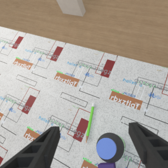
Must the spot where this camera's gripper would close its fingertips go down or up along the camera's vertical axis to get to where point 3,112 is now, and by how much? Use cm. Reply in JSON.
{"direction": "down", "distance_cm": 5.4}

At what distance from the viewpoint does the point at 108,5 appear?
1.586m

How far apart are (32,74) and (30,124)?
0.549ft

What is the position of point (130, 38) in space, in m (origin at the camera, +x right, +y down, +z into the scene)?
(0.438, -0.435, 1.364)

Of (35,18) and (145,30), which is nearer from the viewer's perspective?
(145,30)

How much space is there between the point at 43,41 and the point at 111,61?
10.76 inches

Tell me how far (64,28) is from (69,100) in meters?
1.404

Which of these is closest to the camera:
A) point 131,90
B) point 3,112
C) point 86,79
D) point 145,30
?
point 131,90

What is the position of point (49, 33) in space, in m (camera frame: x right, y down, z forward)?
(-0.396, -0.575, 1.687)

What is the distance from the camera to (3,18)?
2.042 m

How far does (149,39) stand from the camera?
51.27 inches

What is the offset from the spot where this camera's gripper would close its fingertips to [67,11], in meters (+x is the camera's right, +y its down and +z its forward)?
(-0.196, -0.865, 1.550)

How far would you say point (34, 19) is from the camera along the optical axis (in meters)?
1.849

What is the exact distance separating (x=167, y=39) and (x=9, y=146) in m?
1.375

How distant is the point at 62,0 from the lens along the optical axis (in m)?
1.534

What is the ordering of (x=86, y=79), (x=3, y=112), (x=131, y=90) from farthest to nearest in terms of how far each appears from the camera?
(x=3, y=112) > (x=86, y=79) > (x=131, y=90)

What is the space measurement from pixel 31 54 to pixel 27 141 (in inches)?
11.70

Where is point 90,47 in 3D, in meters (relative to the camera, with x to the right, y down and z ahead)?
(0.066, -0.363, 1.454)

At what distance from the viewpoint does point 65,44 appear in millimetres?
515

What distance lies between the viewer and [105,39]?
4.726 ft

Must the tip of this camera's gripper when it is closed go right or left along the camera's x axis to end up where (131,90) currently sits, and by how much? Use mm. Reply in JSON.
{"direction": "right", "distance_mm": 121}

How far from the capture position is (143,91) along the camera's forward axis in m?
0.380

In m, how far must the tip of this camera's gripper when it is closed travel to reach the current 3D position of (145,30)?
1.458

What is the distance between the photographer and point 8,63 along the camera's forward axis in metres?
0.558

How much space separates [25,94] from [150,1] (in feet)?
5.125

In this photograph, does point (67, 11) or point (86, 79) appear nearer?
point (86, 79)

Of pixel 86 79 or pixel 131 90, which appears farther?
pixel 86 79
